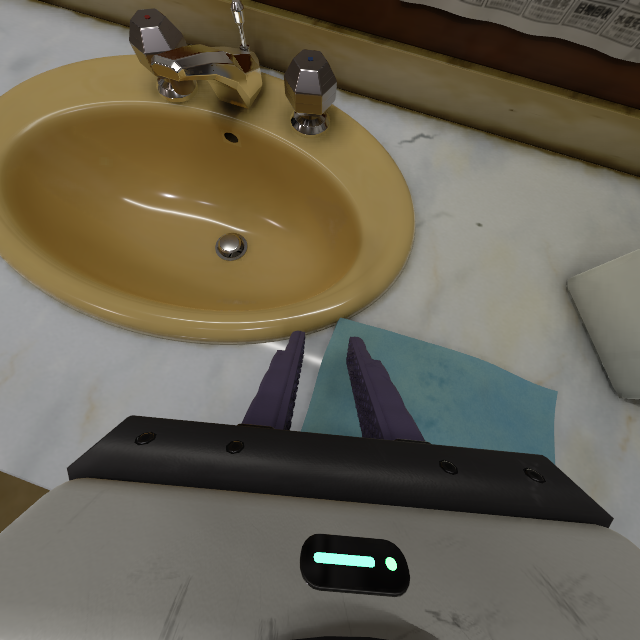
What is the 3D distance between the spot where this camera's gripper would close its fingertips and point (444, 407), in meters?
0.14

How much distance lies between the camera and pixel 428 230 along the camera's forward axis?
296 millimetres

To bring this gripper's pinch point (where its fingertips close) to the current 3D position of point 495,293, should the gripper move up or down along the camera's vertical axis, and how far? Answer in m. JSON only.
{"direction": "up", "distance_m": 0.053}

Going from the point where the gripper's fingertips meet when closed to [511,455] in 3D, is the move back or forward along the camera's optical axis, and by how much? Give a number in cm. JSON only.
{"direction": "back", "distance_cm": 13.3}

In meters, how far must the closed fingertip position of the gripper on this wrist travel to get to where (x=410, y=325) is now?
0.11

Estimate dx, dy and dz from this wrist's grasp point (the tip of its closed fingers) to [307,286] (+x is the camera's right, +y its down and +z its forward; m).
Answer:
(-0.024, -0.073, 0.158)

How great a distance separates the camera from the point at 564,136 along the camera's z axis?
1.052ft

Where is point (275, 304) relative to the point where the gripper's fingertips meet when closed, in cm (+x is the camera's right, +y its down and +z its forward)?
(-6.8, -4.5, 13.8)

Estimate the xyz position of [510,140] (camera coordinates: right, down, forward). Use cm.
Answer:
(26.8, -25.2, 34.2)

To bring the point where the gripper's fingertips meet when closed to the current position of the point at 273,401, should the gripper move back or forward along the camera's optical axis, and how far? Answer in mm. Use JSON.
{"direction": "back", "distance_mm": 103}

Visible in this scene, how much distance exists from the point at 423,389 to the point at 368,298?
0.11 meters

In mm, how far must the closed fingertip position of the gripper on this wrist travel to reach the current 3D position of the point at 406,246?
154

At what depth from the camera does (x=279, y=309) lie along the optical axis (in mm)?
248

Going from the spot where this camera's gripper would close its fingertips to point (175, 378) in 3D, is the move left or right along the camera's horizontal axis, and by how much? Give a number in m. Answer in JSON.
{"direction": "left", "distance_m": 0.146}

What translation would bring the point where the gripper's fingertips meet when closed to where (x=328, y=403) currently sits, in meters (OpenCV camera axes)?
(0.003, 0.058, 0.028)

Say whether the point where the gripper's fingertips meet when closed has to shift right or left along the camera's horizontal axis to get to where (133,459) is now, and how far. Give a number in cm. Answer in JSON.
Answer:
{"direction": "left", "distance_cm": 5.0}

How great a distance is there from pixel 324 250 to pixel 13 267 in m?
0.35

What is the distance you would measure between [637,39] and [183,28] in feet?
1.76

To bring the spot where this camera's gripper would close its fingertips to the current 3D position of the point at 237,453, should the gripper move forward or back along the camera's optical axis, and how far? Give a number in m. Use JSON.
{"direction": "back", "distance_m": 0.143}

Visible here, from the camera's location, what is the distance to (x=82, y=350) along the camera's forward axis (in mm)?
240
